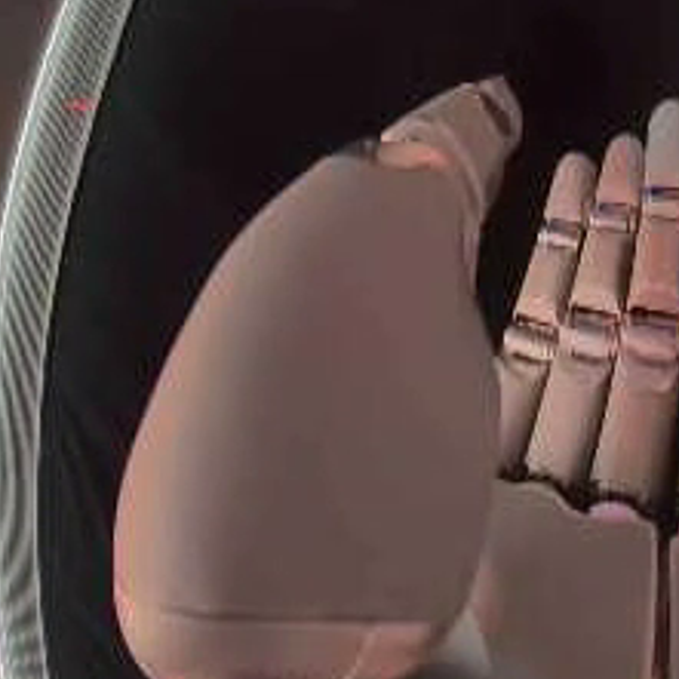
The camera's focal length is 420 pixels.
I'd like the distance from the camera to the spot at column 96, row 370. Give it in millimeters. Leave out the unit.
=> 936
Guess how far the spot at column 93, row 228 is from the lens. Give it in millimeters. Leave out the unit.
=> 981
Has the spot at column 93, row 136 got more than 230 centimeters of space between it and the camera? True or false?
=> false
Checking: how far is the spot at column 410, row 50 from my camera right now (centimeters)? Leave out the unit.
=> 58.4
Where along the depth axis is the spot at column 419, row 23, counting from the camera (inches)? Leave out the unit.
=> 22.8
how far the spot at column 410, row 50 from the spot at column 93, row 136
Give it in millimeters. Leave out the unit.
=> 934
